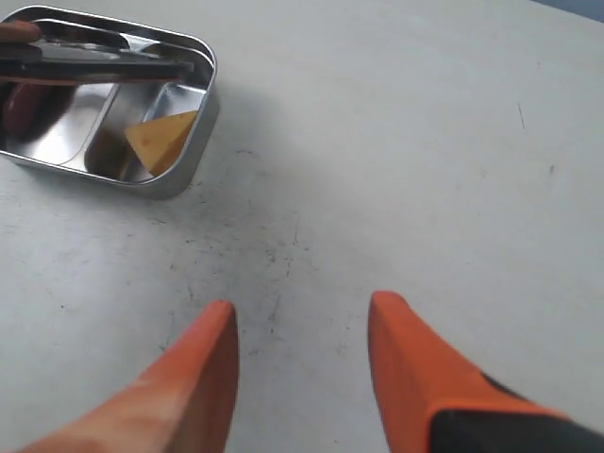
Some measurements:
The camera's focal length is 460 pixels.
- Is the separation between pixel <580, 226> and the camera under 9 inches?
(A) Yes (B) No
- (B) No
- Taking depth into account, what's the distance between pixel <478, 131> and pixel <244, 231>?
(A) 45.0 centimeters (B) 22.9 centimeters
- (B) 22.9 centimeters
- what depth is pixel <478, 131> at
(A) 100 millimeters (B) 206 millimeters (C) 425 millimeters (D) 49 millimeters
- (C) 425 millimeters
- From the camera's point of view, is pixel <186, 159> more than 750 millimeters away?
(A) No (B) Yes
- (A) No
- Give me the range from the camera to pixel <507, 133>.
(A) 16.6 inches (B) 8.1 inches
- (A) 16.6 inches
